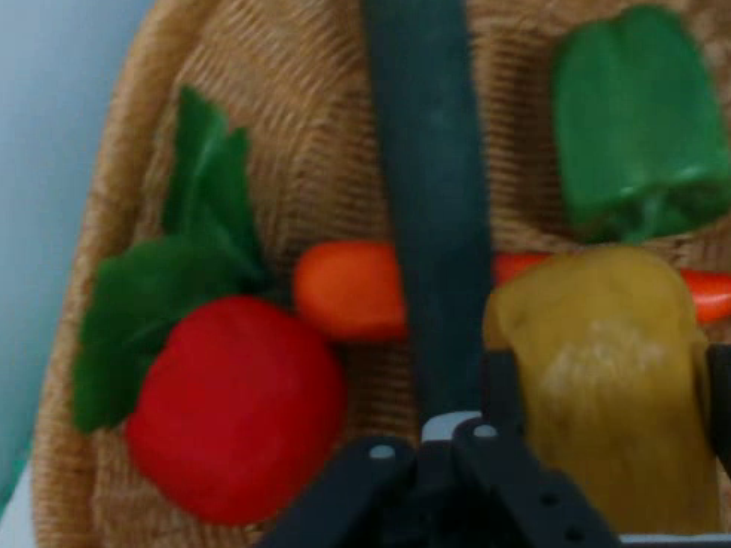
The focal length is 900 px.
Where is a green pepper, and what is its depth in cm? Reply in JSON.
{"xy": [641, 122], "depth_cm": 31.2}
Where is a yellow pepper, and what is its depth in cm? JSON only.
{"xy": [612, 382], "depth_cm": 18.7}
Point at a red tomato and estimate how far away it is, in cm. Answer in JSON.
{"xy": [236, 407], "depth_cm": 30.6}
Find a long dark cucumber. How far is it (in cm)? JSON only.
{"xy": [427, 189], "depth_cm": 30.4}
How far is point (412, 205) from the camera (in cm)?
30.5
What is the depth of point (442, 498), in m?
0.141
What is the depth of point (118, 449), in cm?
34.8
